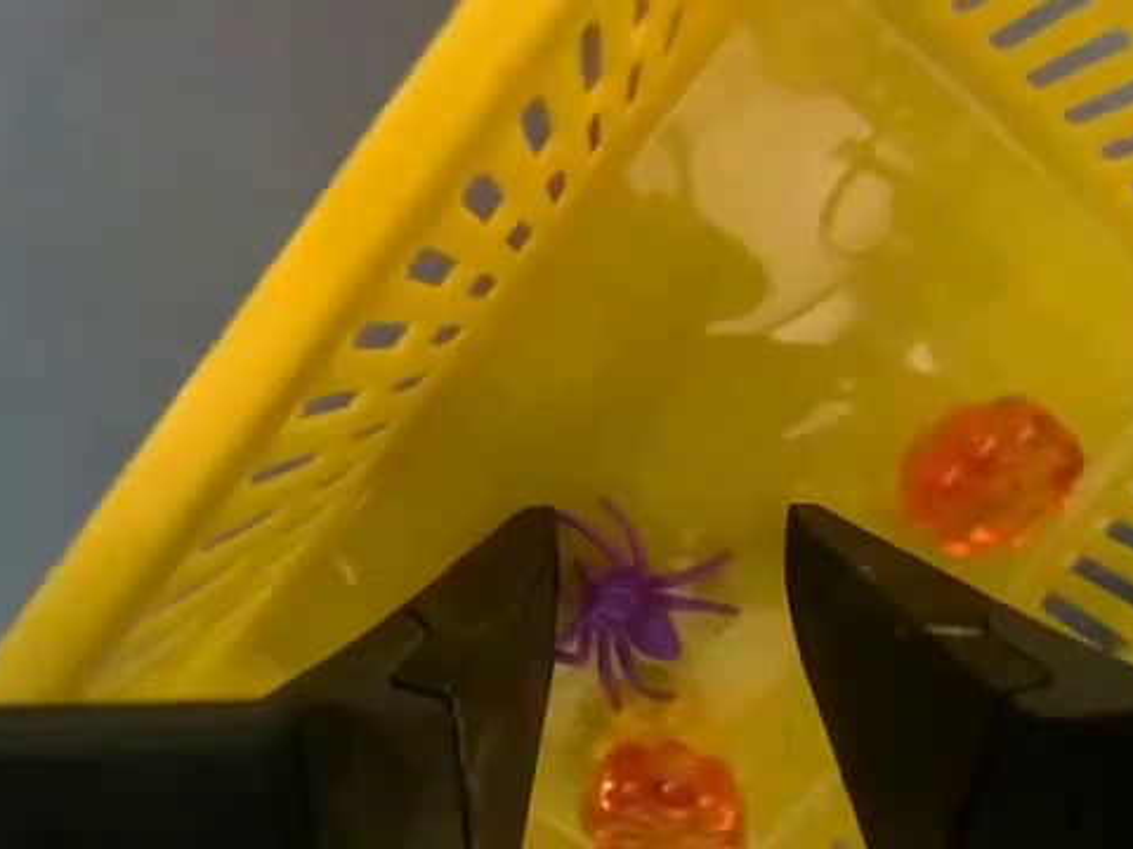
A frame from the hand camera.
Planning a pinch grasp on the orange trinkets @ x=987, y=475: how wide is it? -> ~2 centimeters
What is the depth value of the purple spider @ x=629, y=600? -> ~11 centimeters
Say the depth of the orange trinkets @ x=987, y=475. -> ~11 centimeters
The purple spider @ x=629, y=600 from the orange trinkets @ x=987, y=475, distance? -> ~5 centimeters
